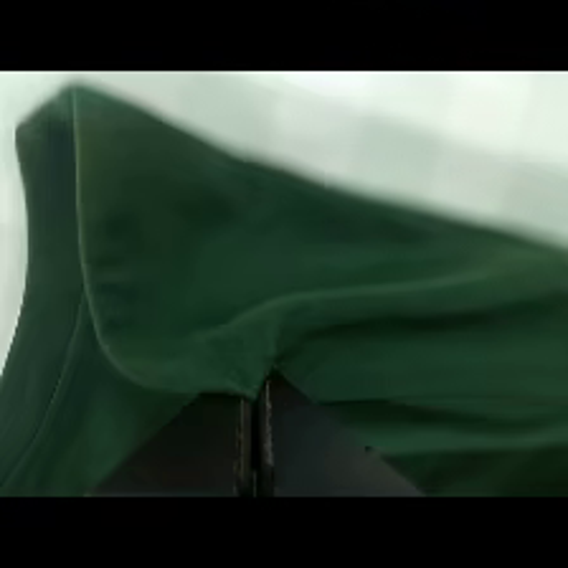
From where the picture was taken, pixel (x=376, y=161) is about 276 mm away.
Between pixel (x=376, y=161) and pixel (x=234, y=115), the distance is 68 mm.
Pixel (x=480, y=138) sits 288 mm from the camera.
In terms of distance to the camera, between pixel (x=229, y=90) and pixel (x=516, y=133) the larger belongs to pixel (x=516, y=133).
